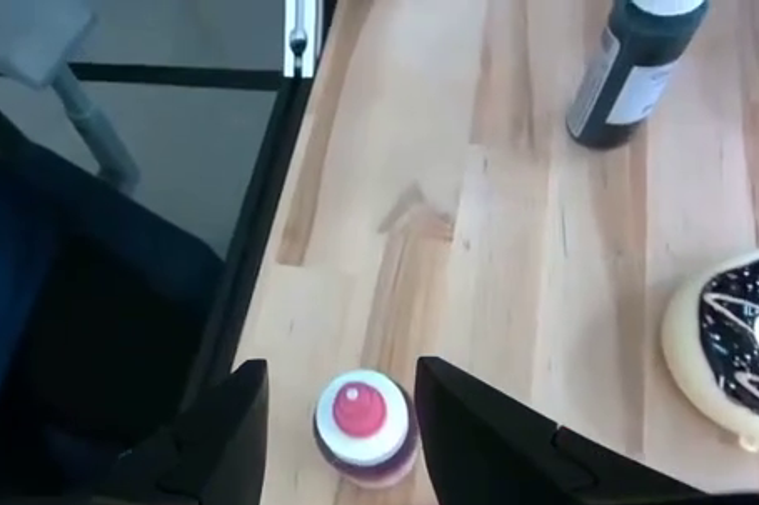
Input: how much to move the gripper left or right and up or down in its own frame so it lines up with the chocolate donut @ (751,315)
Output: right: 6.5 in, down: 1.0 in
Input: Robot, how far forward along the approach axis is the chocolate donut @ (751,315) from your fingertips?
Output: 3.9 in
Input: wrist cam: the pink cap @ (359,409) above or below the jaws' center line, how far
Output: down: 1.1 in
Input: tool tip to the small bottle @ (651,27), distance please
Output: 8.2 in
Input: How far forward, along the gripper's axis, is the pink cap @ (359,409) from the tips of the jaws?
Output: 1.4 in
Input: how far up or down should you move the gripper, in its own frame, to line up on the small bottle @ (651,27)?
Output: up: 3.2 in
